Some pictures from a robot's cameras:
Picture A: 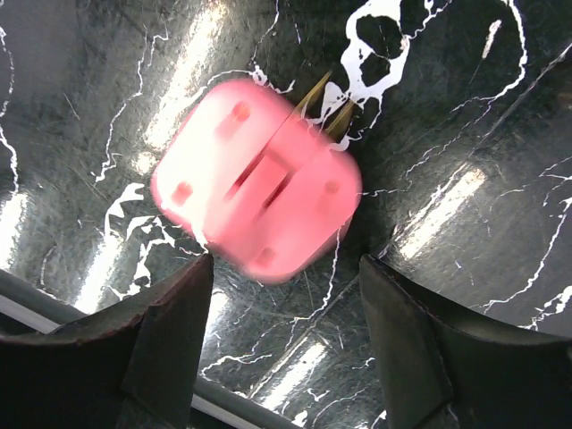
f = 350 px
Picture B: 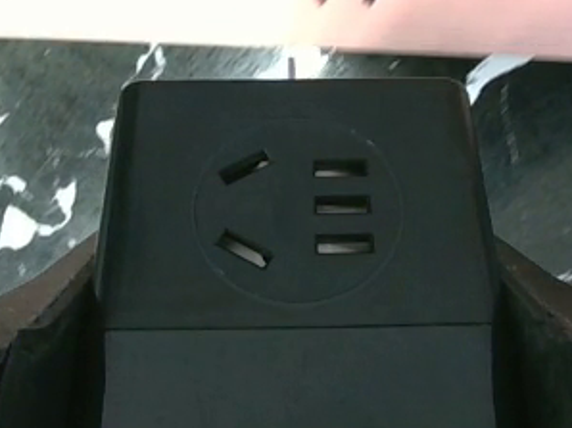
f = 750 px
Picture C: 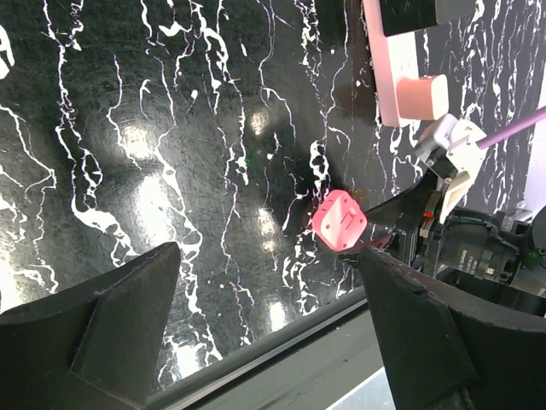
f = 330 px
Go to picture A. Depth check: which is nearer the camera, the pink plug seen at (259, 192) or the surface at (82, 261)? the pink plug seen at (259, 192)
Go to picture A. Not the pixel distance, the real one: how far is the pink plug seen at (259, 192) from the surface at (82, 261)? 10.3 cm
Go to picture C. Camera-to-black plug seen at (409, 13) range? 29.6 cm
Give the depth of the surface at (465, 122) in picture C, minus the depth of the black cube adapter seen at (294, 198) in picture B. 14.5 cm
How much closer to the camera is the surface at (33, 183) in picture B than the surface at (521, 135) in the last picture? 36.1 cm
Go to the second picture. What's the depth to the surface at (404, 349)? 10.2 cm
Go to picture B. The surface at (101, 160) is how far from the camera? 25.3 cm
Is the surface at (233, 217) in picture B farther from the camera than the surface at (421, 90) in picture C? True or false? false
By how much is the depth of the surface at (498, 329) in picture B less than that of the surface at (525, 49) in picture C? 45.8 cm
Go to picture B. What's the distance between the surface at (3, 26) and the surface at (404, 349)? 14.8 cm
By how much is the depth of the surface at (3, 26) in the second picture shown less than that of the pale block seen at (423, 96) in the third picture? 14.0 cm
